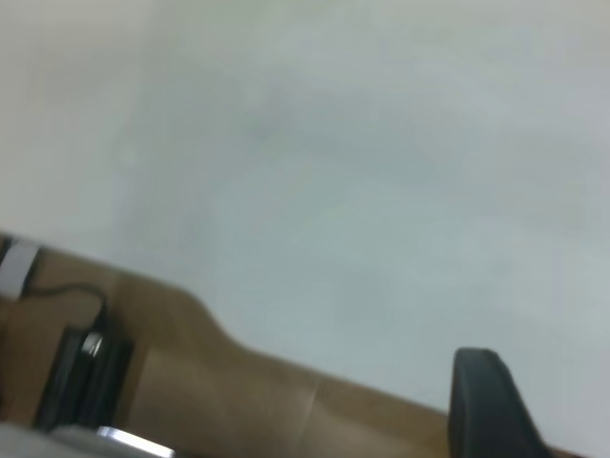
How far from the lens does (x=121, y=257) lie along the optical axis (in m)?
0.447

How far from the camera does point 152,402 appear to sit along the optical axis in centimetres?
137.7

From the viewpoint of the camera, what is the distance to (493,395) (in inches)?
4.05

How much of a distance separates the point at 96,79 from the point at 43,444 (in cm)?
53.1

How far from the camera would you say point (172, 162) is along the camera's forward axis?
1.517 feet

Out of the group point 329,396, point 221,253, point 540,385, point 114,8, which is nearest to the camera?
point 540,385

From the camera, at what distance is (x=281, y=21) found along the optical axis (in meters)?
0.484

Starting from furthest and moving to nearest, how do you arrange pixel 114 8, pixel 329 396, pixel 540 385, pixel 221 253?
1. pixel 329 396
2. pixel 114 8
3. pixel 221 253
4. pixel 540 385

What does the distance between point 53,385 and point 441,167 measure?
1.202 m

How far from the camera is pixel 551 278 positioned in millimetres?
412

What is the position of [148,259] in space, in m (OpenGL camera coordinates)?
(-0.109, -0.021, -0.444)

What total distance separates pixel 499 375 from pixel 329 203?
0.334 m

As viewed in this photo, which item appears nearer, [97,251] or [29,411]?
[97,251]

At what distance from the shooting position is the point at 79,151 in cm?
47.3

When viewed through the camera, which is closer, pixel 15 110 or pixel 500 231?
pixel 500 231

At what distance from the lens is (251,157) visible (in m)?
0.457

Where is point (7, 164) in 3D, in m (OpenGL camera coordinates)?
(-0.219, 0.048, -0.476)

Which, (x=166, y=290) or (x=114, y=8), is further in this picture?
(x=114, y=8)

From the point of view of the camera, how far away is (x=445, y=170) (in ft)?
1.442

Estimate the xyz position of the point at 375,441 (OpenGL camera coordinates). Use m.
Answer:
(0.144, -0.435, -1.303)

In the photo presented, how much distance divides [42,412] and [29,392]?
0.067 m

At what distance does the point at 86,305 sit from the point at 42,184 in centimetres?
104.9

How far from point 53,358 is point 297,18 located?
3.818 ft
